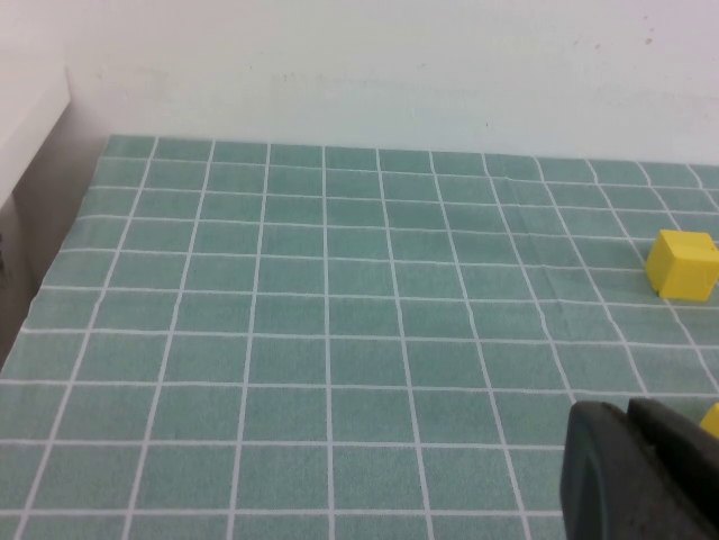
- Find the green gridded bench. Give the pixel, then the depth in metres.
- (337,339), 0.448 meters
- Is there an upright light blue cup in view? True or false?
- False.
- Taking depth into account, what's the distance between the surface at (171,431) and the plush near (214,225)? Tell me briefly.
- This photo doesn't show any plush.
